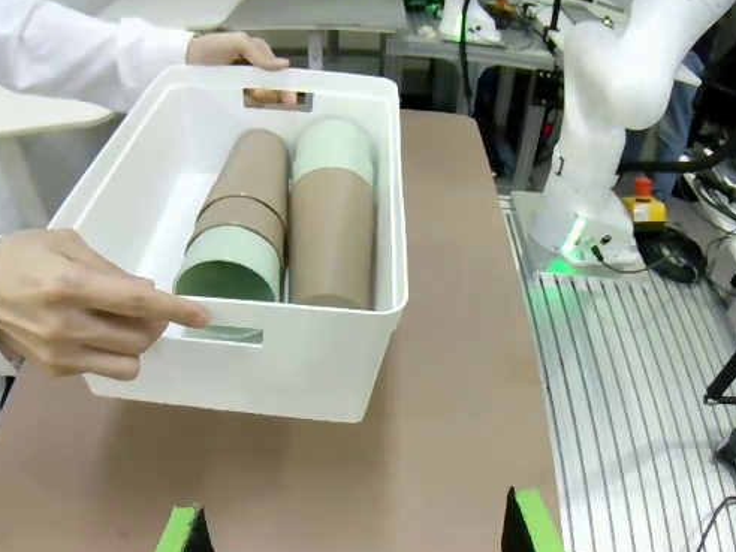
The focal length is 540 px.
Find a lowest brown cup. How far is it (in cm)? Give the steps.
Location: (243, 213)
Opposite edges: (200, 218), (285, 236)
Size in the image = √((285 - 200)² + (236 - 218)²) = 87 px
Real size ≈ 7.1 cm
Distance = focal length · real size / size in the image = 540 · 7.1 / 87 = 44.1 cm
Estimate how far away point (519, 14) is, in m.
1.96
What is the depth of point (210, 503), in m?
0.49
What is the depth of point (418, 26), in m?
1.81
